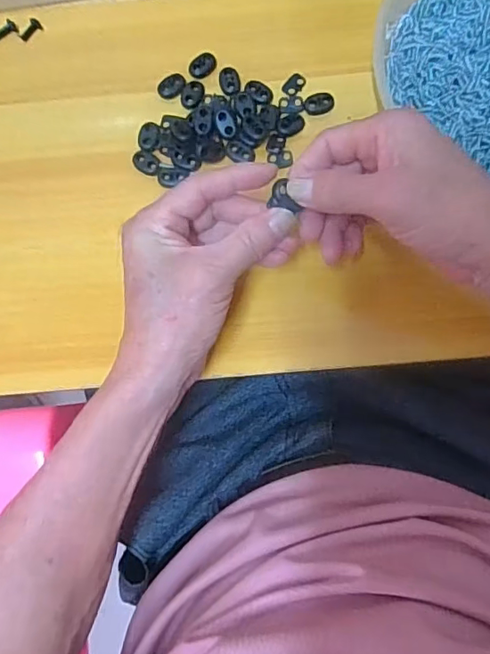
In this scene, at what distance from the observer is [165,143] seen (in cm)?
37.2

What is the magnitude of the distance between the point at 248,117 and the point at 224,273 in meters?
0.148

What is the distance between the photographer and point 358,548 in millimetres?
281

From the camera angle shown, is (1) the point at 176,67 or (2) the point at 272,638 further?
(1) the point at 176,67

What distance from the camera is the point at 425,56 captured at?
357mm

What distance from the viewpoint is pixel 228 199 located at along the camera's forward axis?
30.9 centimetres

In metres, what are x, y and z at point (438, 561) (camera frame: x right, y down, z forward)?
(0.107, 0.129, 0.282)

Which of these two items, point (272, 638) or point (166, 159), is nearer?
point (272, 638)

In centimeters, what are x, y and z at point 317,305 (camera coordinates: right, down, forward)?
(5.0, -1.5, 35.5)

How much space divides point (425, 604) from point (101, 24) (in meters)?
0.448

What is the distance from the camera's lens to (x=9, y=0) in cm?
39.9

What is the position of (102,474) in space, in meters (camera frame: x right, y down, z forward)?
(-0.081, 0.083, 0.289)

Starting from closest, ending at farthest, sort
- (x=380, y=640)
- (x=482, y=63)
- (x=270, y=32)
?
(x=380, y=640), (x=482, y=63), (x=270, y=32)

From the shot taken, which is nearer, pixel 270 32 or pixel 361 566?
pixel 361 566

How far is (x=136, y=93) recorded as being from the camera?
1.243 ft

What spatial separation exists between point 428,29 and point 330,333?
225 millimetres

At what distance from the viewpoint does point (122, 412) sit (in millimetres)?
283

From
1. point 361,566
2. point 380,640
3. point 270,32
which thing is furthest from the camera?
point 270,32

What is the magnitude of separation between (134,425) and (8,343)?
126 millimetres

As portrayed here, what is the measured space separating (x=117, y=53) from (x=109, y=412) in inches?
10.90

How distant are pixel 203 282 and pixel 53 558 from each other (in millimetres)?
173

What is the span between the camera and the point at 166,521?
0.364 m

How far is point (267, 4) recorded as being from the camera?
0.395 m
